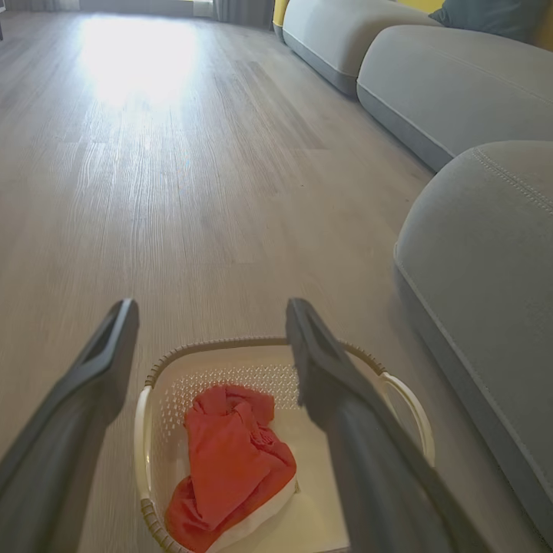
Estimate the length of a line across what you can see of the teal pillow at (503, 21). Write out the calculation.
Real span ≈ 35.7 cm
Endpoints: (438, 21), (541, 21)
Apparent span = 541 - 438 = 103 px
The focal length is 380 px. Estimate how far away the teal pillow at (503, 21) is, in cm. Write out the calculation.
Depth = focal length * real span / apparent span = 380 * 35.7 / 103 = 131.7 cm
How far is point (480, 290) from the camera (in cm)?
49.0
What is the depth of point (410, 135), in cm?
120.7
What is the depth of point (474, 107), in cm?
96.6
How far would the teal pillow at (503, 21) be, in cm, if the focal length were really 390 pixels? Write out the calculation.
Depth = focal length * real span / apparent span = 390 * 35.7 / 103 = 135.2 cm
